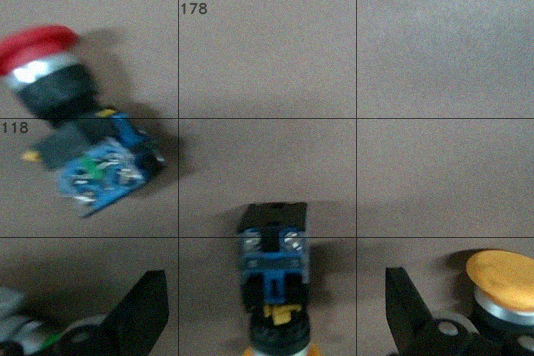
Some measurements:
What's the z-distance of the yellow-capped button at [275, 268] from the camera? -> about 15.5 centimetres
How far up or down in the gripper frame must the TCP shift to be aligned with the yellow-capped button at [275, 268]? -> 0.7 centimetres up
